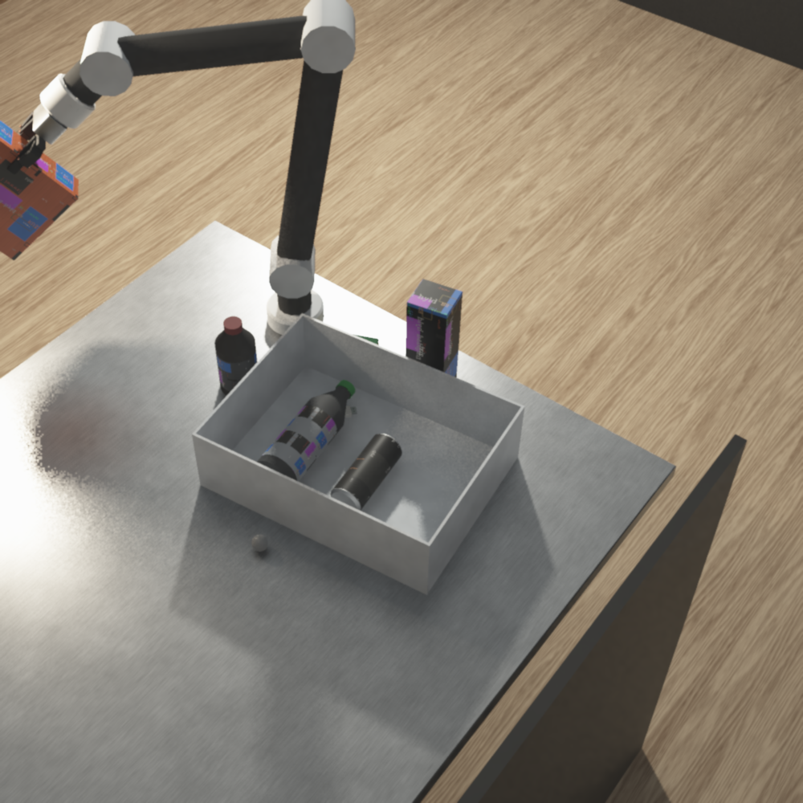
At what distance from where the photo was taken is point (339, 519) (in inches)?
69.41

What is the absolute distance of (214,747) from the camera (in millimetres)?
1613

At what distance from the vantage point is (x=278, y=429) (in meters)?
1.982

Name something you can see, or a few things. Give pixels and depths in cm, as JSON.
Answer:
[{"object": "box", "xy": [434, 326], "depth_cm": 190.4}]

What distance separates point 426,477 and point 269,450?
0.249 meters

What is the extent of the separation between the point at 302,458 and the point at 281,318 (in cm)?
33.4

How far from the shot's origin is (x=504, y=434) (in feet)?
5.993

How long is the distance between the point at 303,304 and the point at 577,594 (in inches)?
27.13

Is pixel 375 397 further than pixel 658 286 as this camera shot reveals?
No

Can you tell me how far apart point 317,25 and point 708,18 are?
306.6cm

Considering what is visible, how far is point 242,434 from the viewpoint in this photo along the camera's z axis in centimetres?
196.1

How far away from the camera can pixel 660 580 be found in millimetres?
1779

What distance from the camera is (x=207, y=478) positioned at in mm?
1882

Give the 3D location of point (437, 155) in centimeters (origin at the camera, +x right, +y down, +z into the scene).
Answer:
(11.4, -78.2, 391.8)

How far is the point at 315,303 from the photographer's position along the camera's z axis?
2.136 m

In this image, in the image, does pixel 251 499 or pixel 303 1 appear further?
pixel 303 1

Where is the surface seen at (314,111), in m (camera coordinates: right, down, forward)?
(-0.128, -0.427, 1.812)

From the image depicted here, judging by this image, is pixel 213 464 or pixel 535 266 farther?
pixel 535 266
